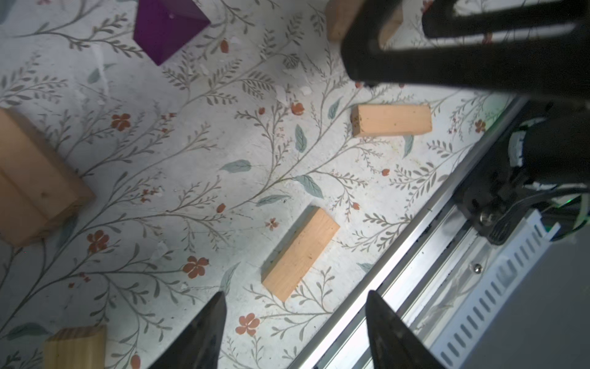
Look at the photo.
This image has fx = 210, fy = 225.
Can you estimate how wide the pale brick actually is in centimeters? Digits only. -> 2.5
At what distance from the camera does the pale brick appear in centimeters? Digits only. -> 17.3
